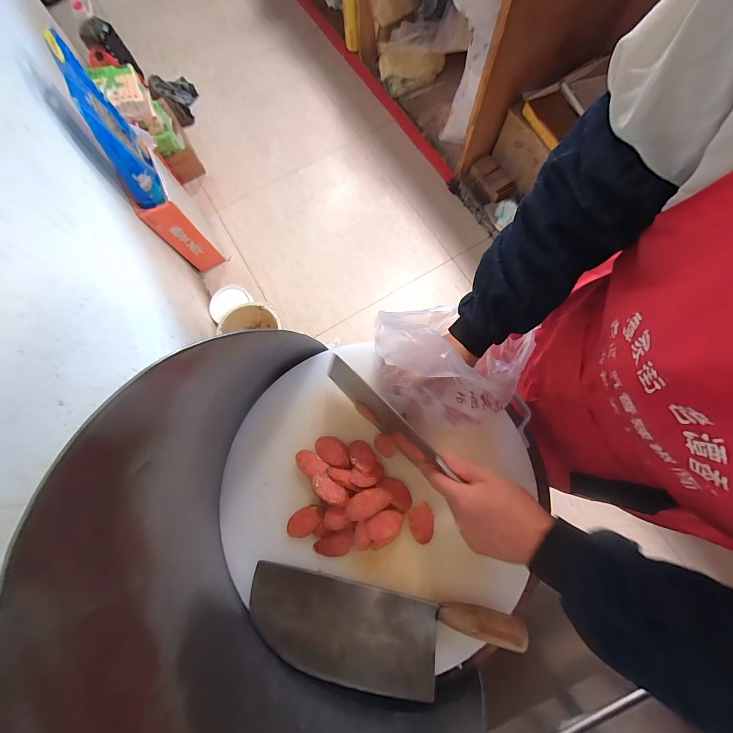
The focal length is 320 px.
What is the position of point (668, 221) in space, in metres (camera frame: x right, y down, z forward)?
(0.225, -0.108, 0.238)

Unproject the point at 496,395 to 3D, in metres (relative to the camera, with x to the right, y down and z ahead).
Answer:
(0.167, 0.037, 0.411)

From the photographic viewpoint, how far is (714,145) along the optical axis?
0.19 meters

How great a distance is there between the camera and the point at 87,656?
0.914 feet

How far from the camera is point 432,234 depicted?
148.1 cm

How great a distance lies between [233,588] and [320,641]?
129 mm

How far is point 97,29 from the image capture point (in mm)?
1473

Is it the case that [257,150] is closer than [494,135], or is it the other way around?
[494,135]

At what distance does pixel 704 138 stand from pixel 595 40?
1.40 meters

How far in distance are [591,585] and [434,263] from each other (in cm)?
134.3

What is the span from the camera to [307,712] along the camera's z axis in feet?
1.14

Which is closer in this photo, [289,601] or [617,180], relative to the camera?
[617,180]

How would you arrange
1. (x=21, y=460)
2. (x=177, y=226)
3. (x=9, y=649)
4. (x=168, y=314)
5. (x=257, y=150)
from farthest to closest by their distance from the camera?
(x=257, y=150) > (x=177, y=226) > (x=168, y=314) > (x=21, y=460) > (x=9, y=649)

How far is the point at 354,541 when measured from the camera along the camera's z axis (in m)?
0.41

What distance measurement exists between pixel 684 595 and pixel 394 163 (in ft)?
5.96

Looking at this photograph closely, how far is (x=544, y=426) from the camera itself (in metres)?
0.50

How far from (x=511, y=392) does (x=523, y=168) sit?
1.24 m

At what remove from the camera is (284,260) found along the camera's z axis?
4.575ft

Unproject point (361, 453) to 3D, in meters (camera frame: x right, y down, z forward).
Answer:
(-0.006, 0.120, 0.440)

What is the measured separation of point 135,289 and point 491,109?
1340 millimetres

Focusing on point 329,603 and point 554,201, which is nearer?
point 554,201

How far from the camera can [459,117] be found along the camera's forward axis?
1.42 meters

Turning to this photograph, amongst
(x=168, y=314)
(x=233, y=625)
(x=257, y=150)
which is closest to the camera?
(x=233, y=625)
